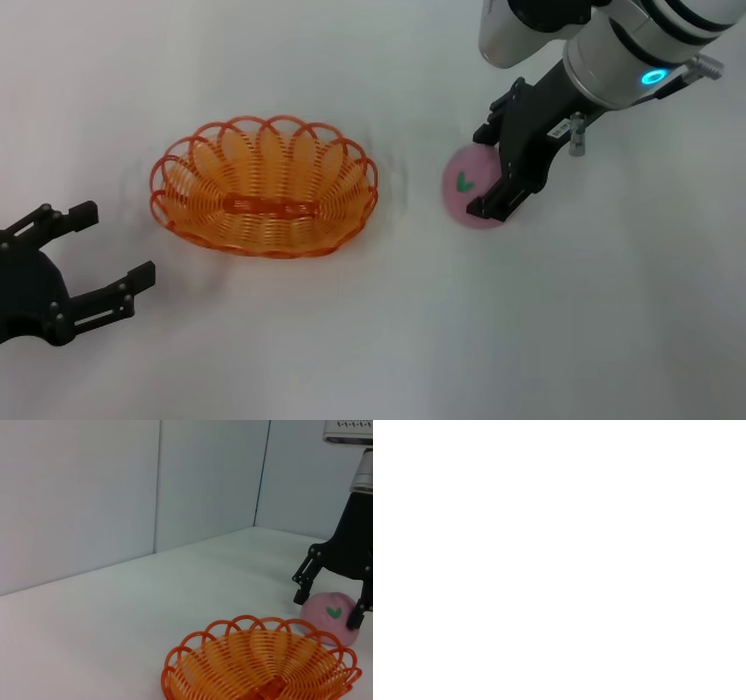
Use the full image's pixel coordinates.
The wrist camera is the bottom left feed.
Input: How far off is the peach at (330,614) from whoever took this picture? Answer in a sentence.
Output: From the viewpoint of this photo, the peach at (330,614) is 36.9 centimeters away.
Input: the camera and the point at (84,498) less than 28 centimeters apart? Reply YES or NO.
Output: NO
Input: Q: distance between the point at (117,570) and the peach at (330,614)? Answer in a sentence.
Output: distance from the point at (117,570) to the peach at (330,614) is roughly 30.8 centimeters
